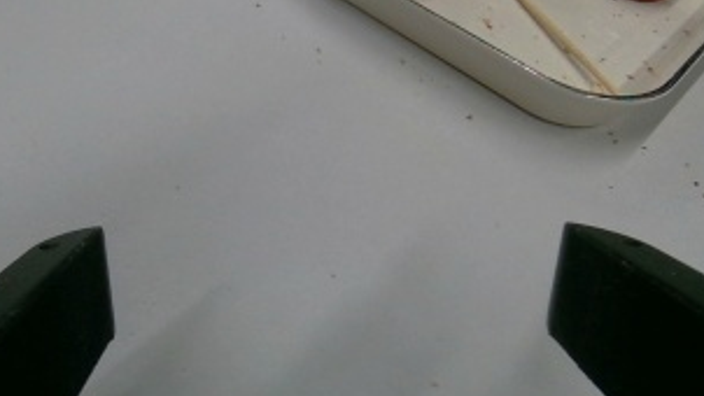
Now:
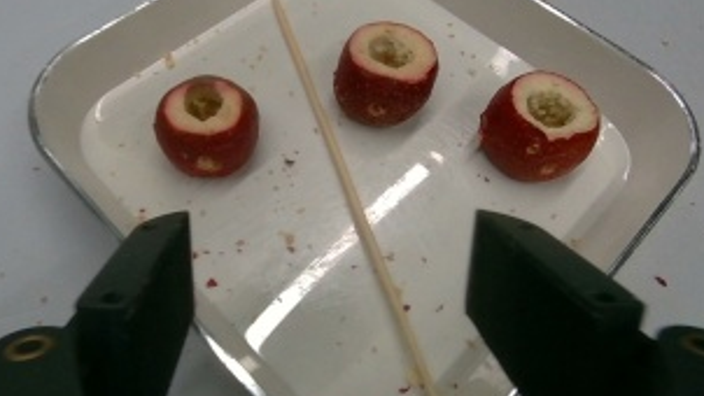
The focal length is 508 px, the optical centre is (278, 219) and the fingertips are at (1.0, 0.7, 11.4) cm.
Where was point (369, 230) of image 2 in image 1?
[541, 19]
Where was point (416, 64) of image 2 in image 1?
out of view
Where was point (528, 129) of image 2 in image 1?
out of view
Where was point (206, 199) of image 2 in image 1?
[420, 1]
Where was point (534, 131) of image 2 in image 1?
out of view
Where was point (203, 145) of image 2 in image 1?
out of view
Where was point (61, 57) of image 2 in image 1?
out of view
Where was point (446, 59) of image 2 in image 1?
out of view
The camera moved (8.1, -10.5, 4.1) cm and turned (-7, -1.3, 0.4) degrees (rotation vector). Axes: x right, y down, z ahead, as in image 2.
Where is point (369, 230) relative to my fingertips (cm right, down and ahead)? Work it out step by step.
Match in image 1: (541, 19)
Lens distortion: small
Corrected for the turn = (541, 19) rotated by (7, 1.3, -0.4) degrees = (570, -62)
Parallax in y = -62 - 230 = -292 px
Pixels from centre = -62 - 219 = -281 px
Depth = (focal length × move down - pixels from centre × move ahead) / parallax = (508 × (-10.5) - (-281) × 4.1) / (-292) = (-5334 - (-1152.1)) / (-292) = -4181.9 / (-292) = 14.3 cm
Right of the camera = (x - centre x) × depth / focal length = (369 - 278) × 14.3 / 508 = 2.6 cm
Down from the camera = (y - centre y) × depth / focal length = (230 - 219) × 14.3 / 508 = 0.3 cm
From the fingertips = (right, down, depth) - fingertips = (2.6, 0.3, 14.3) - (1.0, 0.7, 11.4) = (1.6, -0.4, 2.9) cm
Between the fingers? no
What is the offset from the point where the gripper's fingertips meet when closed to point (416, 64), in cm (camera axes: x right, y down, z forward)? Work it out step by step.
Match in image 1: out of view, so can't triangulate
Estimated depth ≈ 14.5 cm
Right of the camera = (x - centre x) × depth / focal length = (416 - 278) × 14.5 / 508 = 3.9 cm
Down from the camera = (y - centre y) × depth / focal length = (64 - 219) × 14.5 / 508 = -4.4 cm
From the fingertips = (right, down, depth) - fingertips = (3.9, -4.4, 14.5) - (1.0, 0.7, 11.4) = (2.9, -5.1, 3.1) cm
Between the fingers? no
